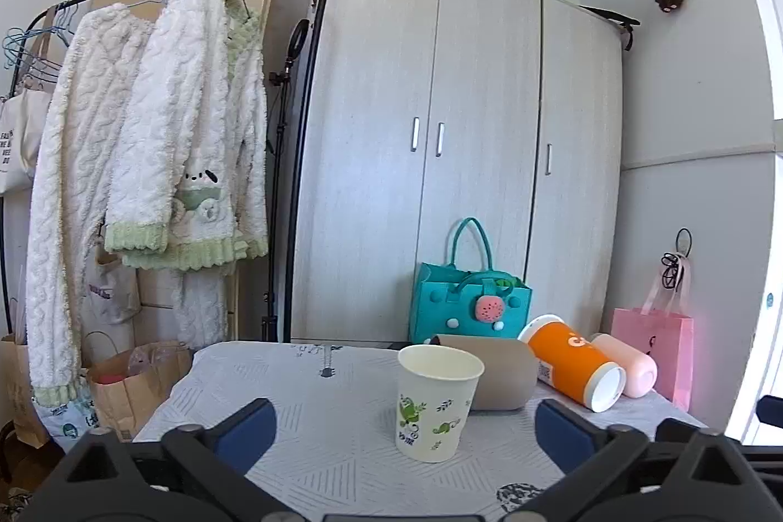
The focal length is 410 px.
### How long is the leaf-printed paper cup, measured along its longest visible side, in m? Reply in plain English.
The estimated length of the leaf-printed paper cup is 0.097 meters.

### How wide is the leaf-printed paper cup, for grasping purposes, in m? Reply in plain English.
To fit around the leaf-printed paper cup, the fingers should spread 0.055 meters.

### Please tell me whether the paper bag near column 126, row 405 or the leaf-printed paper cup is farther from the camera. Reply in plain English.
Comparing the paper bag near column 126, row 405 with the leaf-printed paper cup, the object at greater depth is the paper bag.

